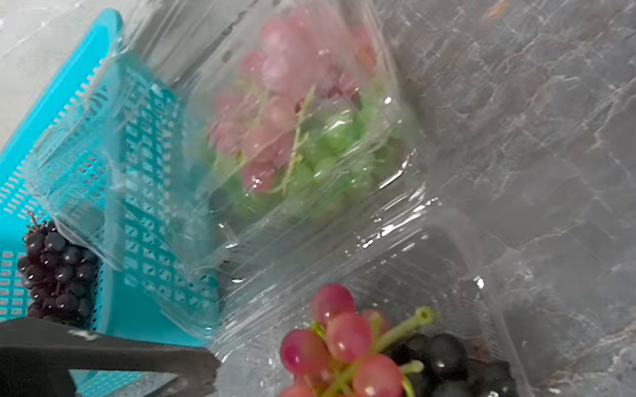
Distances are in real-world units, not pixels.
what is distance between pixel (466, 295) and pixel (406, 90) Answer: 0.128 metres
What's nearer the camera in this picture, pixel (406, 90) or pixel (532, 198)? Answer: pixel (532, 198)
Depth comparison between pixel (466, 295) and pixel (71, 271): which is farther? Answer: pixel (71, 271)
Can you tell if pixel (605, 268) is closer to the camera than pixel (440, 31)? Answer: yes
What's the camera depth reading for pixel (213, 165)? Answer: 0.291 metres
